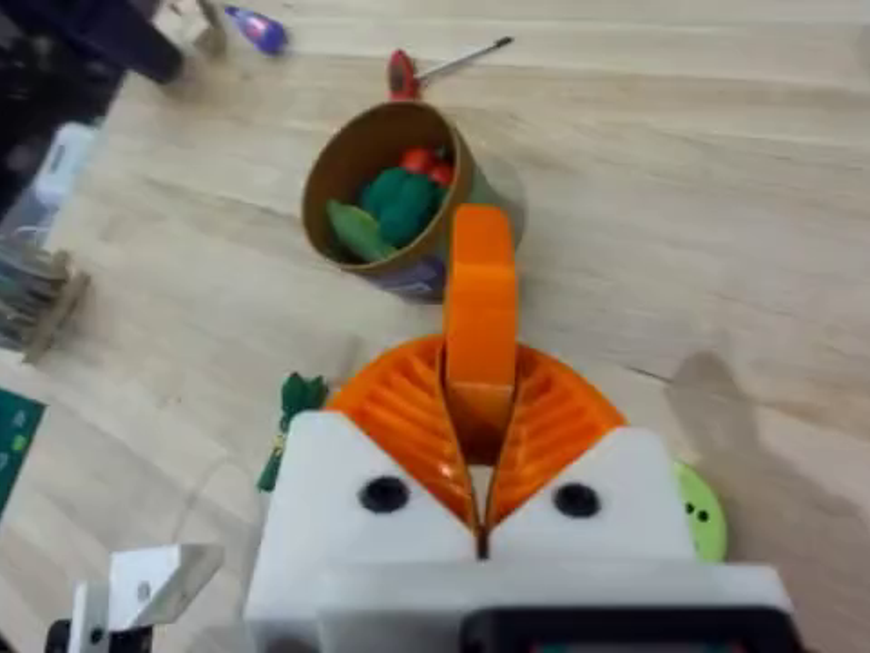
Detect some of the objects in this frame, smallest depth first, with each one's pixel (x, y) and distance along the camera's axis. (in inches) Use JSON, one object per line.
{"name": "light green round object", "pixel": [705, 519], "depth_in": 15.5}
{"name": "green toy", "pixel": [354, 227], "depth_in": 20.0}
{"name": "red toy vegetable", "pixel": [443, 173], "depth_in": 20.1}
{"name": "red toy vegetable", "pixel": [419, 160], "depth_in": 20.4}
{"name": "green toy", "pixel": [298, 394], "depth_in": 21.6}
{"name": "red screwdriver", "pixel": [405, 82], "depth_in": 24.4}
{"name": "purple bottle", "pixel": [265, 33], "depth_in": 28.4}

